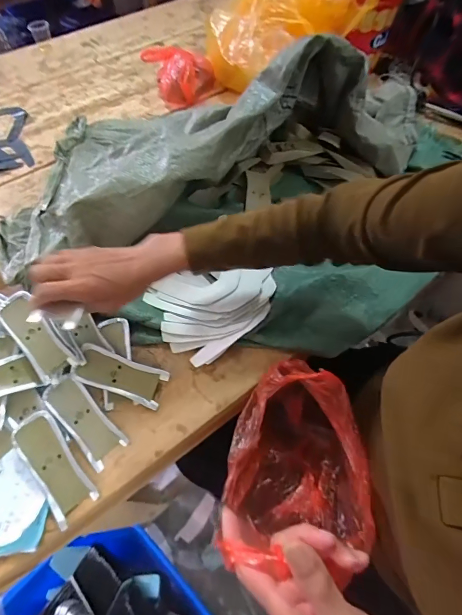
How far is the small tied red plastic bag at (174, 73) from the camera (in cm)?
78.2
